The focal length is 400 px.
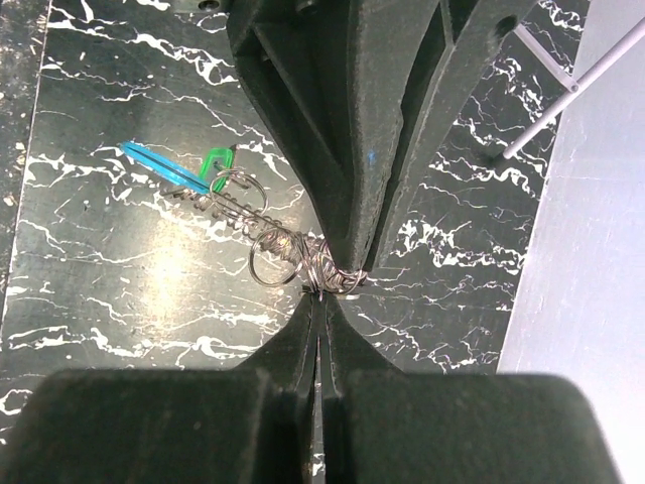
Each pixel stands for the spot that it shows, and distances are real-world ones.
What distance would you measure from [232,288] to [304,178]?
12.91 inches

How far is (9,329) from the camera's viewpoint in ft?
1.130

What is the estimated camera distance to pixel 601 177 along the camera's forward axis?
60.4 cm

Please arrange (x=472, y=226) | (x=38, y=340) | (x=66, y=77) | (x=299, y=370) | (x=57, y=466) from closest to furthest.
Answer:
(x=57, y=466) < (x=299, y=370) < (x=66, y=77) < (x=38, y=340) < (x=472, y=226)

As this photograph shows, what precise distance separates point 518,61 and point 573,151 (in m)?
0.179

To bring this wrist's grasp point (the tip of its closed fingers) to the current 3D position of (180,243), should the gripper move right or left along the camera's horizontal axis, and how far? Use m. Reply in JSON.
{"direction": "left", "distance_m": 0.143}

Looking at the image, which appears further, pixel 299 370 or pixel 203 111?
pixel 203 111

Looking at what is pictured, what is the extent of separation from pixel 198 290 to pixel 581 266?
22.41 inches

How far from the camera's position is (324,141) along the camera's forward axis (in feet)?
0.362

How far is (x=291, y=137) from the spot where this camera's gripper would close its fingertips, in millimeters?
60

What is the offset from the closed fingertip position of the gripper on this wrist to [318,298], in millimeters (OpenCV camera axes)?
(0, -2, -18)

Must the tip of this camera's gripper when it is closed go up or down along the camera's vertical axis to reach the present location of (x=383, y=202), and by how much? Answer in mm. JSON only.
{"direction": "up", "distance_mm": 33}

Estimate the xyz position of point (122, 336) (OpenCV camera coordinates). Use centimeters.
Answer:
(-19.9, 8.9, 38.9)

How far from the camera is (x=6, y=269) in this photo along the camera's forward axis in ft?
1.109

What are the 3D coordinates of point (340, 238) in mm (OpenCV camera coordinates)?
(5, -2, 125)

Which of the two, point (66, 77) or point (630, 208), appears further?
point (630, 208)

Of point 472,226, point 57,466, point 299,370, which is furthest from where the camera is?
point 472,226

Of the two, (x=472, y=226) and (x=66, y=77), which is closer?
(x=66, y=77)

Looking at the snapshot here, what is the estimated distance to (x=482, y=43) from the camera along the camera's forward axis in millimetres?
88

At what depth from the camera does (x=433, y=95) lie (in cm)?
9.3

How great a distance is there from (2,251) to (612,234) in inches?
29.47

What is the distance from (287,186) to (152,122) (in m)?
0.151

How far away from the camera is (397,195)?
113mm

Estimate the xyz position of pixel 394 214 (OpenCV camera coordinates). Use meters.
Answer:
(0.021, -0.009, 0.118)

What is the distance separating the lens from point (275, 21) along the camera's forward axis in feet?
0.336

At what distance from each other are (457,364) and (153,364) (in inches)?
18.27

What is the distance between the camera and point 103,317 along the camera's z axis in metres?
0.378
